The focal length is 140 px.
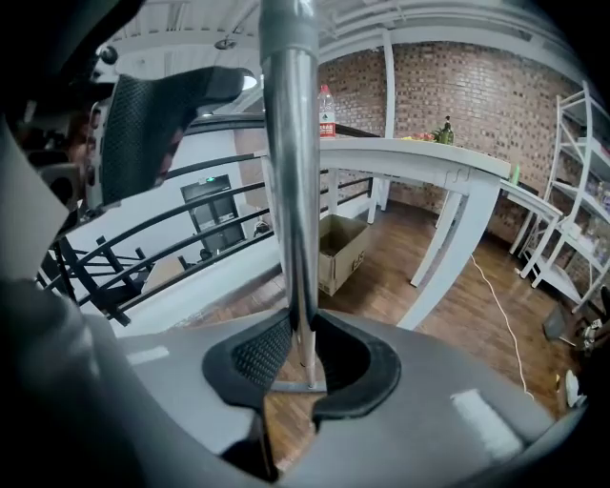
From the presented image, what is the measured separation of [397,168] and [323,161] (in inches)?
7.74

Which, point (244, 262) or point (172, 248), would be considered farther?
point (244, 262)

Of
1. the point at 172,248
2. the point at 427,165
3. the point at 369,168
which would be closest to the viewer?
the point at 427,165

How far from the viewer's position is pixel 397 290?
2.455ft

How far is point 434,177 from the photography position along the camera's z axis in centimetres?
19.4

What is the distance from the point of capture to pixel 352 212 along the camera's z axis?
155.6 cm

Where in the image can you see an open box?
[343,251]

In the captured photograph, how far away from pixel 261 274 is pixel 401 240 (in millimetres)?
1198

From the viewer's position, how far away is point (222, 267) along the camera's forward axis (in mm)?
862

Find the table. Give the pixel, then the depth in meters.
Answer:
[410,153], 0.201 meters

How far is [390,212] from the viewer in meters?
1.668

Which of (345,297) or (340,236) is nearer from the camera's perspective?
(345,297)

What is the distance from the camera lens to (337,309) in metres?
0.694

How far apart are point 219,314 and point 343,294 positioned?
0.709 m

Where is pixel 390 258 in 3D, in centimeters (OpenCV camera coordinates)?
(62.9, 13.2, 98.0)

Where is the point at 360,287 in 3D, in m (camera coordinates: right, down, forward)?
(0.325, 0.274, 0.800)

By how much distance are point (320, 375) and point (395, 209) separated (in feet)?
6.403

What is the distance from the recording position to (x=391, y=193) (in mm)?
1782

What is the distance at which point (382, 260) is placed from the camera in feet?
3.186
